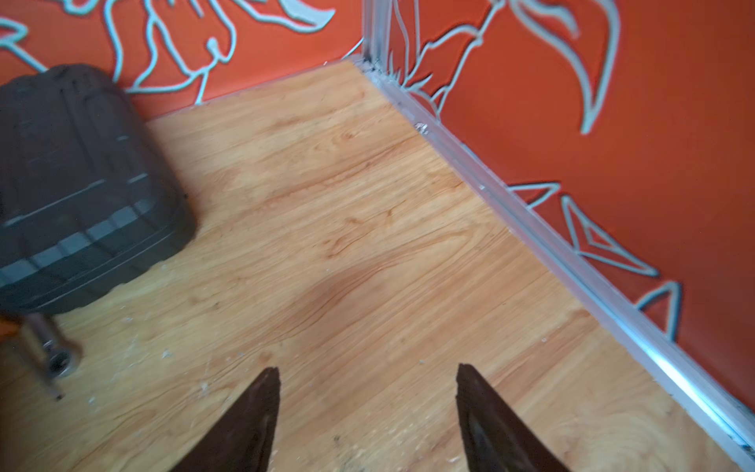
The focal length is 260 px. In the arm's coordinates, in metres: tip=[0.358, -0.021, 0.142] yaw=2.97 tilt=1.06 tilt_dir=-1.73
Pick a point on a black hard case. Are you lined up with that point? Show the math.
Black hard case: pixel (82, 184)
Going straight down, the gripper lands at: (374, 402)
Gap right in the picture: about -0.232 m
Gap up in the picture: about 0.132 m
Picture right, in the arm's axes = (cos(yaw), sin(yaw)) = (cos(2.97), sin(2.97)) = (-0.985, 0.171)
Picture up, in the arm's axes = (-sin(yaw), cos(yaw)) = (-0.171, -0.985)
Move = gap right * picture right + gap up * picture up = -0.232 * (-0.985, 0.171) + 0.132 * (-0.171, -0.985) = (0.206, -0.170) m
Goal = tip + move = (0.358, -0.021) + (0.206, -0.170) = (0.564, -0.191) m
Distance to move = sqrt(0.206^2 + (-0.170)^2) = 0.267 m
Lined up (within 0.02 m)? 0.267 >= 0.02, so no
